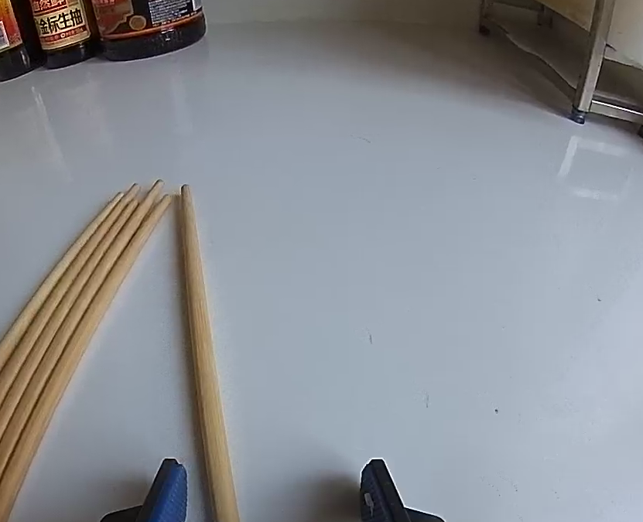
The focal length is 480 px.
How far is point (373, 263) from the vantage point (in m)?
0.18

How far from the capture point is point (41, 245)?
0.20m

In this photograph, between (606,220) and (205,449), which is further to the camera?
(606,220)

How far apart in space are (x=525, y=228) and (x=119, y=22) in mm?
365

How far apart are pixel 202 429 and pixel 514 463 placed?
0.10 meters

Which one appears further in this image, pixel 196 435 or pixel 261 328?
pixel 261 328

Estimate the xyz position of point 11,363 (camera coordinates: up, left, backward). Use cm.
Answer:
(-3.2, 11.1, -14.2)

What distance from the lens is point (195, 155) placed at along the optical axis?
246 millimetres

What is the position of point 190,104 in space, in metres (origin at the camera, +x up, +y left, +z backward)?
(0.107, 0.083, -0.297)

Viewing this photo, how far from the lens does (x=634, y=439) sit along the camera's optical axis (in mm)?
130

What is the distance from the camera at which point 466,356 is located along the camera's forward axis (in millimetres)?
153

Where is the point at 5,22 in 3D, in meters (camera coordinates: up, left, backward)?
(0.267, 0.302, -0.364)

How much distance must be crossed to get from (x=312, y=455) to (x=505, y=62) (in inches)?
15.63

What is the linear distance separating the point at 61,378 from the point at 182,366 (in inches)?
1.69

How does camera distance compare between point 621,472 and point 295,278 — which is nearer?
point 621,472

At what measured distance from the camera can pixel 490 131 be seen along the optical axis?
0.28m

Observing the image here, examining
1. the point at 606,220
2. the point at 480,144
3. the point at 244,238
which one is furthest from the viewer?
the point at 480,144

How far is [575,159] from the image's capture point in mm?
262

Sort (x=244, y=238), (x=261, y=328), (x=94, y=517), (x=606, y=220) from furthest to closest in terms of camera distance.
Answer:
(x=606, y=220)
(x=244, y=238)
(x=261, y=328)
(x=94, y=517)

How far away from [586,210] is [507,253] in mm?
71

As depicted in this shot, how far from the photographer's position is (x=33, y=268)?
0.18 metres

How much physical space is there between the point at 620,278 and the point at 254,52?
319 mm

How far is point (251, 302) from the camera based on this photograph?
0.551 feet
